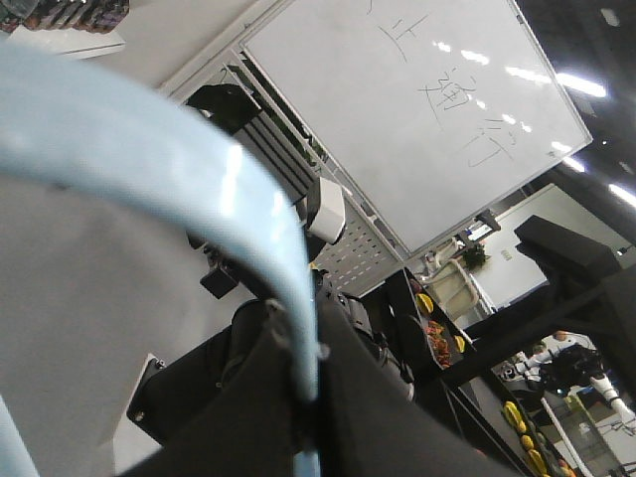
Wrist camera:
- Measured from the camera, is the spot at pixel (90, 294) farther than the spot at pixel (397, 140)?
a: No
b: Yes
- a
- Checking: how far is the spot at pixel (277, 120) from my camera right now?
a: 2.12 m
b: 3.25 m
- a
- What distance is the spot at pixel (342, 108) from the camera at?
a: 1.98 m
b: 1.24 m
- a
- Compute the norm of the vector from the spot at pixel (319, 62) to the spot at pixel (90, 294).
a: 1.18 m
b: 0.62 m
c: 0.32 m
- a
